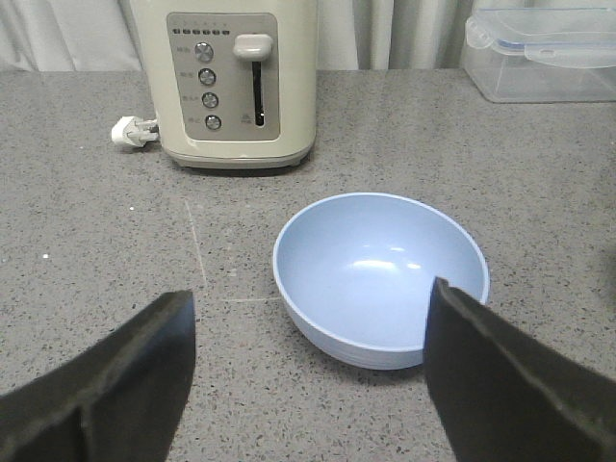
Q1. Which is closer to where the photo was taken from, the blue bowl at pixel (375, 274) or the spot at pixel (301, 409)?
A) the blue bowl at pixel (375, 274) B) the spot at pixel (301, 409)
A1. B

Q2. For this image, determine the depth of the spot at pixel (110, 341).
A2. 3 inches.

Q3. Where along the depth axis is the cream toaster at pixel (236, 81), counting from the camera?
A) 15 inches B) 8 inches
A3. A

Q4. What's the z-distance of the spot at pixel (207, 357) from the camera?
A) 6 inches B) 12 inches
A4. B

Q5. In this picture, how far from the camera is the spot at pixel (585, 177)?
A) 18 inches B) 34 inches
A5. A

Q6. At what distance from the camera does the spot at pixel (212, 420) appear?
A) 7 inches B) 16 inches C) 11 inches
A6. C

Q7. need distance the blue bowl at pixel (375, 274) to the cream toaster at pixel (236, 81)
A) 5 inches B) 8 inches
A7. B

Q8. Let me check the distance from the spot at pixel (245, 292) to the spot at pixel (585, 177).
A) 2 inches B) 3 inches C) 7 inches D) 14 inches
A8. D

